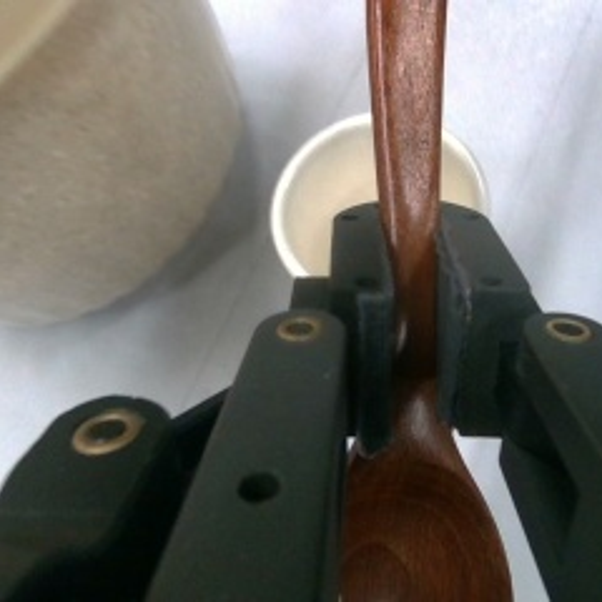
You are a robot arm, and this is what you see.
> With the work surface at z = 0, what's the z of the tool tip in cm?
The tips are 10.9 cm up.
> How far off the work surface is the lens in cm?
It's 20.9 cm up.
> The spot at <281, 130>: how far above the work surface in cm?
It's 0.0 cm up.
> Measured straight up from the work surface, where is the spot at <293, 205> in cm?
It's 6.4 cm up.
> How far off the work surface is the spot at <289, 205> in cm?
Its height is 6.6 cm.
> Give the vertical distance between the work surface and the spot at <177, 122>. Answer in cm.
Its height is 6.9 cm.
